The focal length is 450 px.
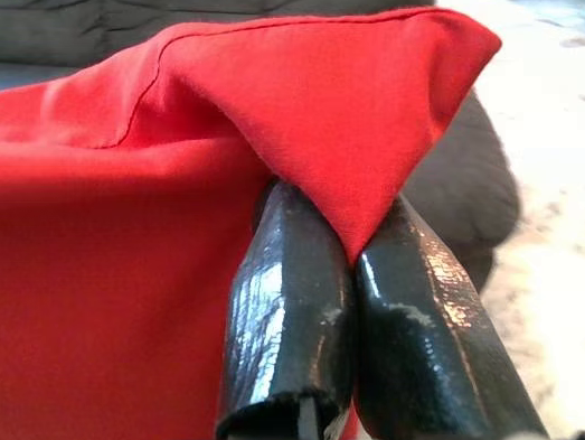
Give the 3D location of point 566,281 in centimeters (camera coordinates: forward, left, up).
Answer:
(109.9, -64.5, -14.3)

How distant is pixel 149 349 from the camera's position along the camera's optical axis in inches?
3.91

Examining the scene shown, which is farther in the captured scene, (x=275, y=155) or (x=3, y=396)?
(x=3, y=396)

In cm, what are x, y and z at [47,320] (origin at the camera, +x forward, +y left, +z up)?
(10.1, 5.6, -2.3)

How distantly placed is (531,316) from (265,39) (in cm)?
112.4

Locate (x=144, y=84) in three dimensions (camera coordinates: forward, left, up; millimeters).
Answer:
(88, 30, 27)

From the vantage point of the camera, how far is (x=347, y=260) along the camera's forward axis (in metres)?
0.061

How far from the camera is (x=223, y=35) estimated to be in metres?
0.072

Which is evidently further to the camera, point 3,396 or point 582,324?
point 582,324

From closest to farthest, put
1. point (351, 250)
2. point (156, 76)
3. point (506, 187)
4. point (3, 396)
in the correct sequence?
point (351, 250) < point (156, 76) < point (3, 396) < point (506, 187)

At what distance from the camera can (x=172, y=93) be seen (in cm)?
8.1

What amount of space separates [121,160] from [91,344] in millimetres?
43

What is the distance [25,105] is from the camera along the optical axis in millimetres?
113

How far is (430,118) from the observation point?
0.067 metres

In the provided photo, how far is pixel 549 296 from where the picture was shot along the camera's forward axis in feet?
3.505

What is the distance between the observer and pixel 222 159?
8.3cm

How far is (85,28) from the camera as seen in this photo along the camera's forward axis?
97.0 cm

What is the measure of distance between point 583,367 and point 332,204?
1.094 m

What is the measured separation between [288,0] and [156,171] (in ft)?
2.952

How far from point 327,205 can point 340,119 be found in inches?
0.51

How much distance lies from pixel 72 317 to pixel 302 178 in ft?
0.223

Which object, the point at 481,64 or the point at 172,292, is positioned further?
the point at 172,292

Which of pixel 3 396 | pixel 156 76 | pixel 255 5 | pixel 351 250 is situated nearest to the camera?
pixel 351 250
